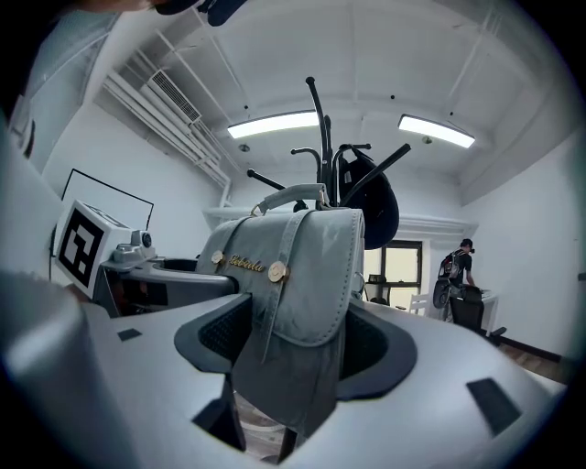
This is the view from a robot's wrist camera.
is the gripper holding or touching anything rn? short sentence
It appears to be holding a grey bag between its dark jaw pads.
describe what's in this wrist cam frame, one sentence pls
A fisheye view of a white-walled room with a grey flap bag close up at the gripper, a black rack behind it, and a person in a cap standing by a desk on the right.
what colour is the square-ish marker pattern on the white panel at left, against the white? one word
Black
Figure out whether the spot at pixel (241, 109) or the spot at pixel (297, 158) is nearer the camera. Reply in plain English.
The spot at pixel (241, 109), it seems.
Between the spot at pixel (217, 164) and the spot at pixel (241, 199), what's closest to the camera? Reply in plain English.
It's the spot at pixel (217, 164).
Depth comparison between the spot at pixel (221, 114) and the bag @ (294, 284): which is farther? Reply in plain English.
The spot at pixel (221, 114) lies farther out.
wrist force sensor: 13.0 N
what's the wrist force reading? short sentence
The wrist force sensor reads 13.0 N.
